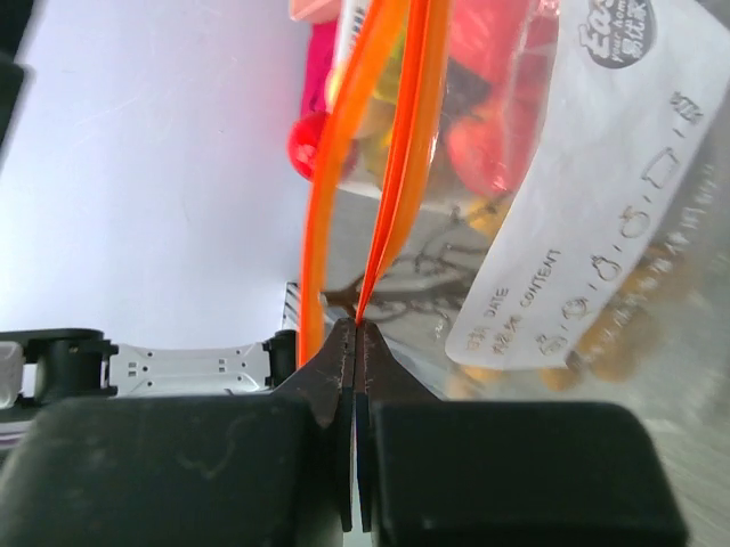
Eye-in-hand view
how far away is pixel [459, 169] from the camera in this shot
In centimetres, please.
21.8
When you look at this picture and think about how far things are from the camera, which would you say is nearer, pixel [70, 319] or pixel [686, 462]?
pixel [686, 462]
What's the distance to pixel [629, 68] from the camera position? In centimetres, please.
17.5
